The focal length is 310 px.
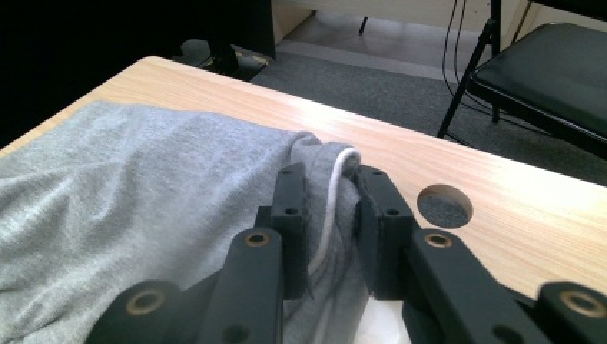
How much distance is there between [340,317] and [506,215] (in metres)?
0.255

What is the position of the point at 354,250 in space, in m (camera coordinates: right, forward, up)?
(0.015, 0.094, -0.024)

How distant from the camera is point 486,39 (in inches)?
31.80

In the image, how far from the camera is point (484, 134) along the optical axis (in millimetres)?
1231

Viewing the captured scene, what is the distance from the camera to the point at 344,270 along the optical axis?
0.307ft

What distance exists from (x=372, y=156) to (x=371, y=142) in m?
0.023

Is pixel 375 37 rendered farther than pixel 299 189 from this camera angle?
Yes

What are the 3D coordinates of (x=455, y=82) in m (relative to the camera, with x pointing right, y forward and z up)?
(0.695, 1.406, 0.404)

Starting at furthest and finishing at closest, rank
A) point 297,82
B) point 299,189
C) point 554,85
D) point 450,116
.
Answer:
point 297,82, point 450,116, point 554,85, point 299,189

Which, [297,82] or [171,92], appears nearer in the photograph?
[171,92]

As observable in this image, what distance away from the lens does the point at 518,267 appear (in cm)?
25.0

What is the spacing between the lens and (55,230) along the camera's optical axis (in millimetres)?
125

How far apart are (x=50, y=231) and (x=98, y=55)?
126.9 centimetres

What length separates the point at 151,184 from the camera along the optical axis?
147 millimetres

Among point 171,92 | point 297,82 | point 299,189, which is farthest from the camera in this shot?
point 297,82

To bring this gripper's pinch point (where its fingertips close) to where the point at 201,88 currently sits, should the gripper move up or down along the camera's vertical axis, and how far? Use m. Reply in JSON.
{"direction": "up", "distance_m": 0.133}

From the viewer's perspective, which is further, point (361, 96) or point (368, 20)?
point (368, 20)

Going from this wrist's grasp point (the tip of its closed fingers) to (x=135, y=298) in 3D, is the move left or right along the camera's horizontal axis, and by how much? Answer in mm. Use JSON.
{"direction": "left", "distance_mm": 39}

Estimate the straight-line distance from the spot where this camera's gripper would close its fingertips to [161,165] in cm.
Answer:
9.1

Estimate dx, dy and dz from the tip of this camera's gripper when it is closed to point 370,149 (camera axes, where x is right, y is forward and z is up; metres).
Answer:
(0.067, 0.238, 0.031)

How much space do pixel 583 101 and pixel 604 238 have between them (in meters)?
0.595

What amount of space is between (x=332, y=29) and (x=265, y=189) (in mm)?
1947

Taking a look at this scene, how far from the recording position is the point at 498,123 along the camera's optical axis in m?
1.254

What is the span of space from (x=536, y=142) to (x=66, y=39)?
1703mm

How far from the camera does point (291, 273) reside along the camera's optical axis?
0.253 feet

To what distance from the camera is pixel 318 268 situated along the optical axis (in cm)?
9.0

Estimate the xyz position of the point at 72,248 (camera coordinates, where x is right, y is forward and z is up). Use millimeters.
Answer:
(-90, 121, -30)
